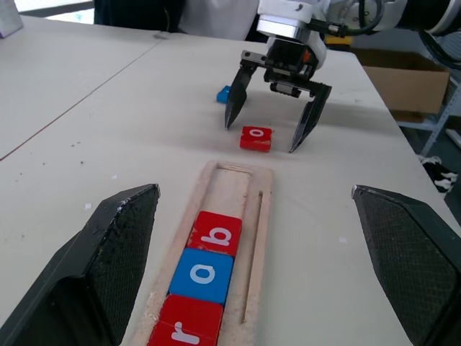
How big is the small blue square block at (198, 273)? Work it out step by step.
True size ~ 3.1 cm
Edge pixels: (176, 269), (229, 280)
Size in pixels = sqrt((229 - 176)**2 + (280 - 269)**2) = 54 px
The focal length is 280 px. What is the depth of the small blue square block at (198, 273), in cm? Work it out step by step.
Distance from the camera = focal length * true size / size in pixels = 280 * 3.1 / 54 = 16.1 cm
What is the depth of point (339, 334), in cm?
15.0
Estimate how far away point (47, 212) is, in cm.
19.9
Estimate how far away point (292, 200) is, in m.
0.23
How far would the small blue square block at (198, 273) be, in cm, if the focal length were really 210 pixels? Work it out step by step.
Distance from the camera = focal length * true size / size in pixels = 210 * 3.1 / 54 = 12.1 cm
